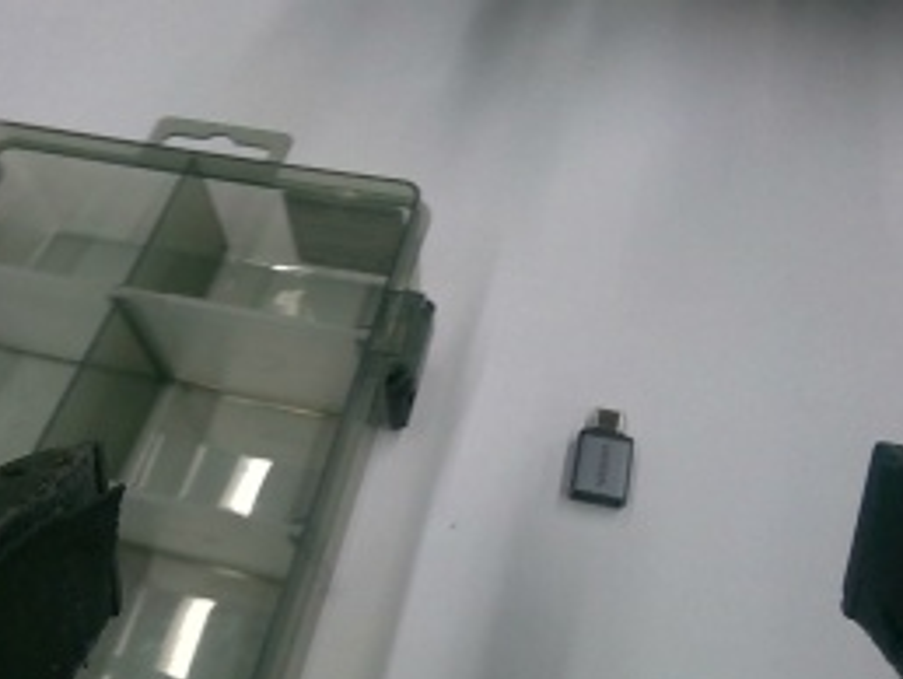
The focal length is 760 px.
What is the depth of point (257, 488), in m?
0.198
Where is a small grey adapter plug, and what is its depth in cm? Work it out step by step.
Position in the image: (603, 467)
Opposite edges: (572, 454), (631, 461)
Size in the image = sqrt((631 - 572)**2 + (461 - 454)**2) = 59 px
True size ~ 1.5 cm
Distance from the camera = focal length * true size / size in the image = 760 * 1.5 / 59 = 19.3 cm
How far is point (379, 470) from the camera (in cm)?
20.1
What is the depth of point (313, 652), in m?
0.179
